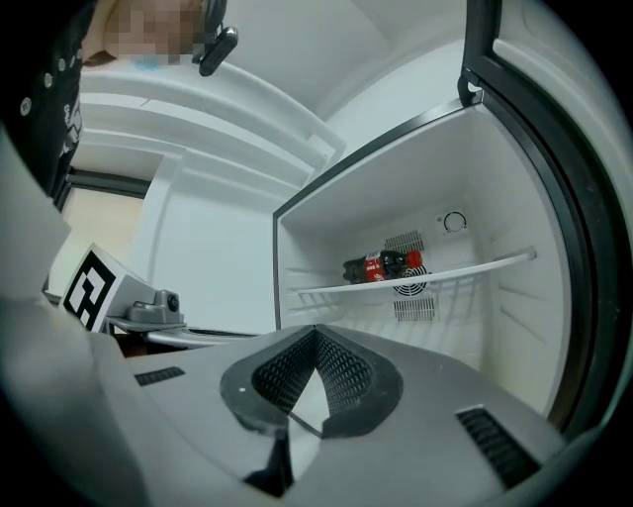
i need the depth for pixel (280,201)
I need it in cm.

108.1

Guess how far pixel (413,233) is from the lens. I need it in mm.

297

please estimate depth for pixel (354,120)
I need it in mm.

850

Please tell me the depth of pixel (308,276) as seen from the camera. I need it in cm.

32.8

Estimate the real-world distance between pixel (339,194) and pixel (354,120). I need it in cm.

108.8

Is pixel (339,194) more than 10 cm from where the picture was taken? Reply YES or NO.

YES

